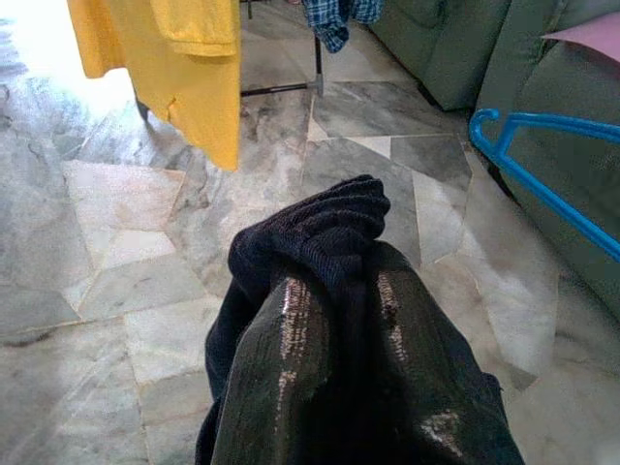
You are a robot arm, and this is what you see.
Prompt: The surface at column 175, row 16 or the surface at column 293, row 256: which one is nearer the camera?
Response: The surface at column 293, row 256 is nearer the lens.

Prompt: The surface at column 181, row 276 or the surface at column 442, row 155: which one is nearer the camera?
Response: The surface at column 181, row 276 is nearer the lens.

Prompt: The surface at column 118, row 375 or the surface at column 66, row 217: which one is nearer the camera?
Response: The surface at column 118, row 375 is nearer the lens.

